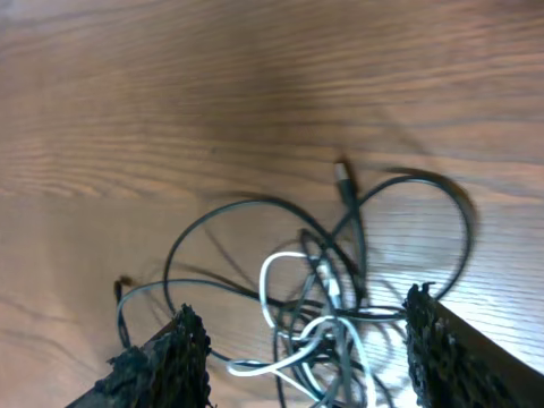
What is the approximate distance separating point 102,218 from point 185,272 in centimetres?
14.7

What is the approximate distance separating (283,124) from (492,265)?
186mm

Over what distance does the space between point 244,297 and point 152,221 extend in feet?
0.459

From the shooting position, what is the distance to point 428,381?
0.066m

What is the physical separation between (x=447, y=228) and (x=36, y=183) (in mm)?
549

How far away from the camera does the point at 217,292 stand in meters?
0.377

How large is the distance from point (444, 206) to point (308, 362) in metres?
0.174

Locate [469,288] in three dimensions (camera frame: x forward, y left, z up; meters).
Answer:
(0.243, -0.135, -0.058)

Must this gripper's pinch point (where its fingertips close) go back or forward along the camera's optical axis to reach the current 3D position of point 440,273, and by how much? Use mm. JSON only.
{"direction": "forward", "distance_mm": 158}

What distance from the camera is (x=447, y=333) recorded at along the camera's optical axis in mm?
71

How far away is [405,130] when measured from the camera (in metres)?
0.252

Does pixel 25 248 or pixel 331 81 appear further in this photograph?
pixel 25 248

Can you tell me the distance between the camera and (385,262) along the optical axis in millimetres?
273

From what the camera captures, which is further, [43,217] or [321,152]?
[43,217]

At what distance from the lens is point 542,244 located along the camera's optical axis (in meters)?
0.216

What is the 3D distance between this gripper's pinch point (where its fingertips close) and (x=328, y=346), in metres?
0.226

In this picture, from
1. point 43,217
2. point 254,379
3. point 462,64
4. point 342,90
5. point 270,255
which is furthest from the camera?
point 43,217

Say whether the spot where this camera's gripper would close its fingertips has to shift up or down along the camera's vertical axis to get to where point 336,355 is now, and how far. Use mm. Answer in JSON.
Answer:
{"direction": "down", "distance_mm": 90}

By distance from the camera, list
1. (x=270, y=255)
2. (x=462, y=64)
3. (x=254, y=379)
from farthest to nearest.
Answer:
(x=254, y=379) → (x=270, y=255) → (x=462, y=64)

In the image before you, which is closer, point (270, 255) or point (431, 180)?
point (431, 180)

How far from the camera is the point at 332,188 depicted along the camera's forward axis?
0.948 ft

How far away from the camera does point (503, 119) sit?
8.59 inches

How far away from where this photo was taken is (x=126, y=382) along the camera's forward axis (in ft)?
0.213

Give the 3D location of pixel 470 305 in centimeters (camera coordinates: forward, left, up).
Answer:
(24.4, -13.6, -7.0)

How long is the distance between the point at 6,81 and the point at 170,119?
34.7 cm

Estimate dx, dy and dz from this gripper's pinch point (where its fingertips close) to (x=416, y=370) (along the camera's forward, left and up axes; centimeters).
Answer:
(-2.3, -2.4, 0.1)

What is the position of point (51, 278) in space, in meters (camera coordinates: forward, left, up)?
(0.563, 0.327, -0.110)
